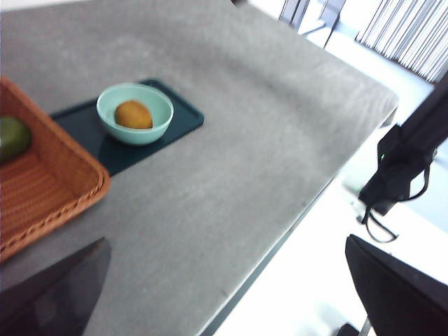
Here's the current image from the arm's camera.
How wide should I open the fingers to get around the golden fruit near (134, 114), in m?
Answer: 0.059 m
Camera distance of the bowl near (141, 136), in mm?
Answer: 519 mm
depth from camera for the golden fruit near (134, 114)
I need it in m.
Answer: 0.531 m
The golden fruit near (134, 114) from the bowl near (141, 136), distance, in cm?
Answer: 4.3 cm
